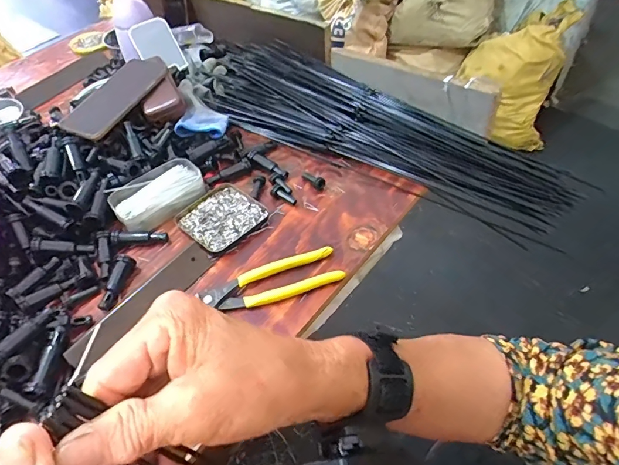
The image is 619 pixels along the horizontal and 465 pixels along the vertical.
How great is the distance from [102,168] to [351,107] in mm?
372

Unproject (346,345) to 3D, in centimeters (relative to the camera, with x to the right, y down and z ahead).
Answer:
(2.1, 6.5, 23.7)

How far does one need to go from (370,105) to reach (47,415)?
0.570 meters

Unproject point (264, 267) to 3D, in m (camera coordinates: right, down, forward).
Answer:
(-0.053, 0.041, 0.484)

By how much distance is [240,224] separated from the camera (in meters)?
0.539

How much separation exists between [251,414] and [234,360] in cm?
2.5

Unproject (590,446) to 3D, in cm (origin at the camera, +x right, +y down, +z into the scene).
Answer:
(16.5, 12.6, 24.4)

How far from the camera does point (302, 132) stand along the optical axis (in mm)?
632

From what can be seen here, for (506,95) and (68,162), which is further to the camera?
(506,95)

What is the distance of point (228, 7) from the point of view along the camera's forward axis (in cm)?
75.0

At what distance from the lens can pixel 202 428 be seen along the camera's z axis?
17.7 centimetres

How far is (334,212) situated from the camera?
21.67 inches

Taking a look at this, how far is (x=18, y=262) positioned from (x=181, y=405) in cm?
41.9

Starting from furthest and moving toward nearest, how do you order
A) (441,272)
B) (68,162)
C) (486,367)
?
(441,272) → (68,162) → (486,367)

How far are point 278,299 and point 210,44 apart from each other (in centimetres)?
57.5

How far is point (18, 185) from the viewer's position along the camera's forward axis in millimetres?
517

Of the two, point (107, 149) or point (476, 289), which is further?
point (476, 289)

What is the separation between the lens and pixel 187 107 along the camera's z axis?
2.052ft

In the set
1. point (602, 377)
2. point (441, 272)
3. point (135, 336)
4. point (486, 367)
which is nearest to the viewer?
point (135, 336)

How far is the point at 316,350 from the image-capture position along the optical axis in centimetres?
22.5

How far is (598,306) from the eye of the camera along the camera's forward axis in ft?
4.227

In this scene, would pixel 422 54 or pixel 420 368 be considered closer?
pixel 420 368
